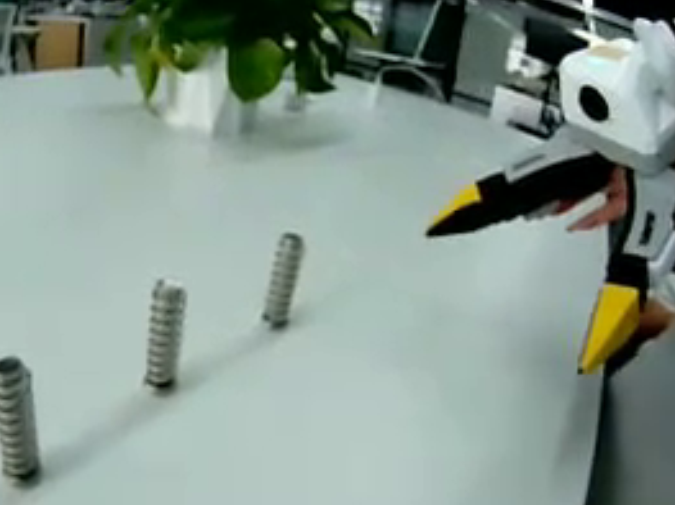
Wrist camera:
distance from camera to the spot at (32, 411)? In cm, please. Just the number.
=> 16.5
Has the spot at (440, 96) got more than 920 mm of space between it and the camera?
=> Yep
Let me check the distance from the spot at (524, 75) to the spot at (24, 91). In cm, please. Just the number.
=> 544.4
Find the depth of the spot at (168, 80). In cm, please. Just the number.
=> 72.9
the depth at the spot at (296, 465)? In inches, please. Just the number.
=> 9.0
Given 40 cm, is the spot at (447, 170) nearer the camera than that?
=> Nope
